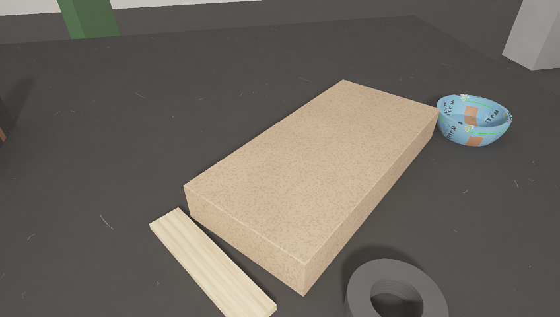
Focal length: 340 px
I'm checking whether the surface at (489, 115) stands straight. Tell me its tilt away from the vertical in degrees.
17°
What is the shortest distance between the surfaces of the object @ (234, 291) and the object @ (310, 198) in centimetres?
0.4 cm
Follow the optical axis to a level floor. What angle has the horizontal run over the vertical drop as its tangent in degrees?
52°
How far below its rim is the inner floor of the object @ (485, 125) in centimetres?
2.1 cm
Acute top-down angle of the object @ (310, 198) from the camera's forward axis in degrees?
39°
